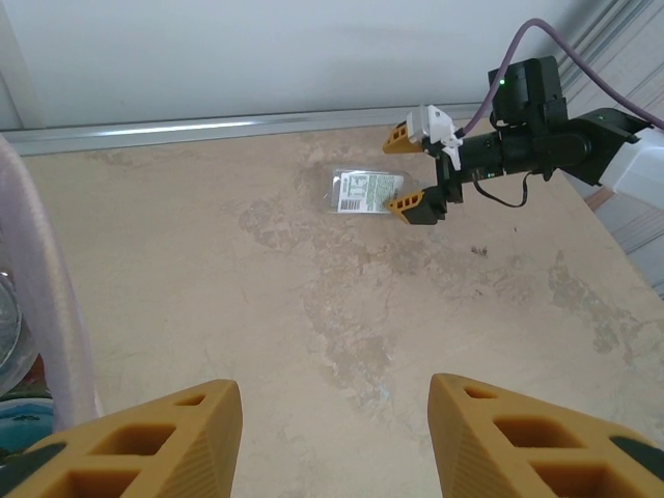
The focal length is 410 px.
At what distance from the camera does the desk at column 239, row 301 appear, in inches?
About 18.1 inches
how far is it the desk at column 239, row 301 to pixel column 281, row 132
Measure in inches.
About 11.4 inches
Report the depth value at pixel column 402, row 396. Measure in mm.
About 460 millimetres
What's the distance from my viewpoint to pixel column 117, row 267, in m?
About 0.439 metres
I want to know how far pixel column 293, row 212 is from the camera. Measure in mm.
About 549 millimetres
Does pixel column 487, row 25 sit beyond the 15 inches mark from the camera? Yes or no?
Yes
